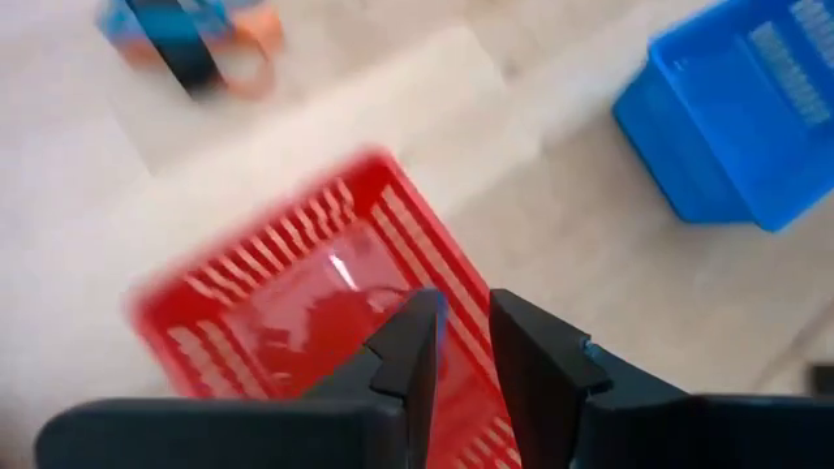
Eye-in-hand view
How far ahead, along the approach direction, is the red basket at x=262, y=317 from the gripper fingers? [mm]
83 mm

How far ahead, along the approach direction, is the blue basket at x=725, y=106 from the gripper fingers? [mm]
202 mm

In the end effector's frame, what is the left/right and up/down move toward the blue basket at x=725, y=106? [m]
0.196 m to the right; 0.043 m up

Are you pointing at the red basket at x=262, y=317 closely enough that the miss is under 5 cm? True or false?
false

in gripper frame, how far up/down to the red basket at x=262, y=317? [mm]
51 mm down

